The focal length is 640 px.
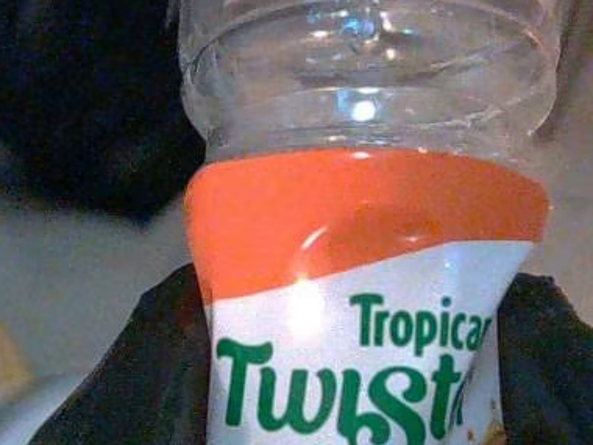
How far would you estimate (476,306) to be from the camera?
0.236 feet

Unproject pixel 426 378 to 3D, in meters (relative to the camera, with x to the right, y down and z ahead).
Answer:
(0.014, 0.017, 0.069)

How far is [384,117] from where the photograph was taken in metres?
0.079

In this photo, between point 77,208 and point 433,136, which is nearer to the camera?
point 433,136

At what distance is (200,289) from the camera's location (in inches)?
3.18

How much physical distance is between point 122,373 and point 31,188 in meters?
0.895

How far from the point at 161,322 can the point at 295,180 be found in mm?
24

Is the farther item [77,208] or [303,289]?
[77,208]

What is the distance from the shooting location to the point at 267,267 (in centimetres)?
7.2

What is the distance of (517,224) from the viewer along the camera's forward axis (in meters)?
0.076

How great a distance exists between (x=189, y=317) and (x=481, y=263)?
3.5 centimetres

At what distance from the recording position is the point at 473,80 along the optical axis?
0.275 ft

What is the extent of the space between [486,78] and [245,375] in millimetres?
49

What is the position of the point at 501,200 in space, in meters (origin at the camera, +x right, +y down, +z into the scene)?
(0.024, -0.003, 0.074)

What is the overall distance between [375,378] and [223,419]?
1.8 centimetres

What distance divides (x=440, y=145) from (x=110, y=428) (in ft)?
0.165

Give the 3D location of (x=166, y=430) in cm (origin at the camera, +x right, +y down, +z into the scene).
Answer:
(-1.3, 2.1, 6.4)

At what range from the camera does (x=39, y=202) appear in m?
0.890

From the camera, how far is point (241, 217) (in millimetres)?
74

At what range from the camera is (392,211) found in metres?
0.069
